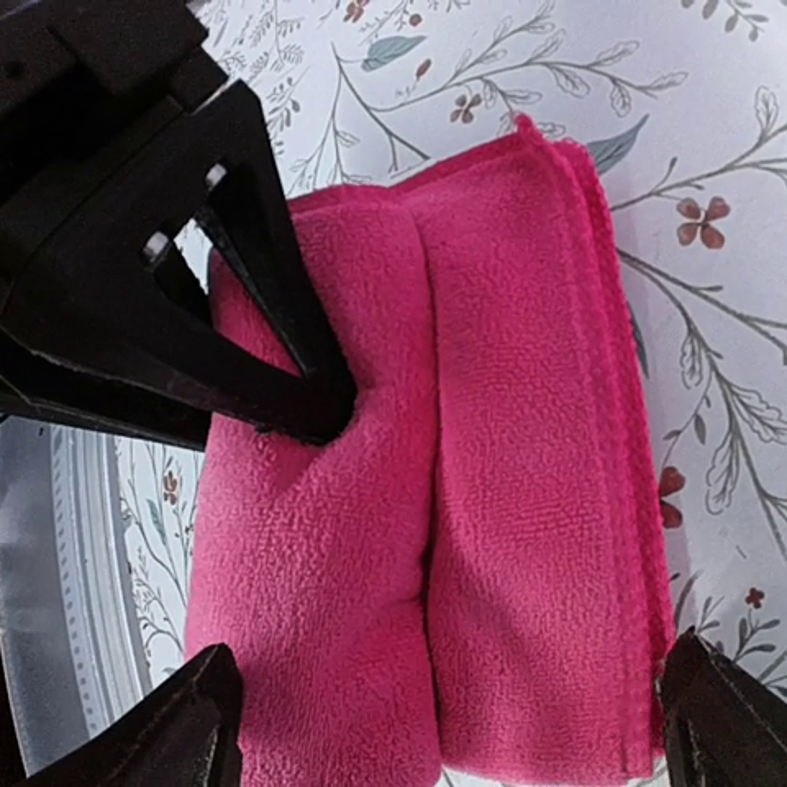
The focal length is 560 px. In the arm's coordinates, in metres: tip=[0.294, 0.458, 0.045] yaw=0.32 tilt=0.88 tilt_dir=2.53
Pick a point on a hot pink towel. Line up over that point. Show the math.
Hot pink towel: pixel (433, 589)
Where the gripper would land: (506, 653)
Offset right in the image ~ -0.020 m
Offset up in the image ~ 0.013 m
Image right, in the arm's axes = (cos(yaw), sin(yaw)) = (cos(0.32), sin(0.32)) = (0.949, 0.315)
Image up, in the arm's axes = (-sin(yaw), cos(yaw)) = (-0.315, 0.949)
Move = offset right * image right + offset up * image up = -0.020 * (0.949, 0.315) + 0.013 * (-0.315, 0.949) = (-0.023, 0.006) m
Target = tip + move = (0.294, 0.458) + (-0.023, 0.006) = (0.271, 0.464) m
Length of the move = sqrt((-0.023)**2 + 0.006**2) = 0.024 m
Lined up already (within 0.02 m)? 0.024 >= 0.02, so no
